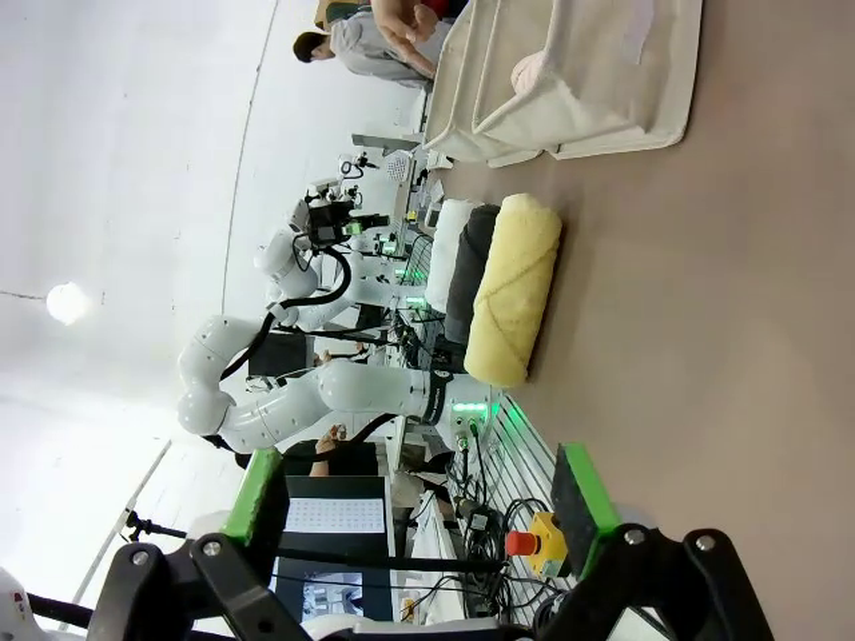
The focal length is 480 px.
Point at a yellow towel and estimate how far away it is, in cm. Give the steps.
Position in the image: (515, 286)
Endpoints: (490, 383), (536, 201)
Span in the image = sqrt((536 - 490)^2 + (383 - 201)^2) = 188 px
True span: about 22.4 cm
Depth = focal length * true span / span in the image = 480 * 22.4 / 188 = 57.2 cm
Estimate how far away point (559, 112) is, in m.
0.368
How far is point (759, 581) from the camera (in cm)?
20.1
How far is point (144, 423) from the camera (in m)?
3.692
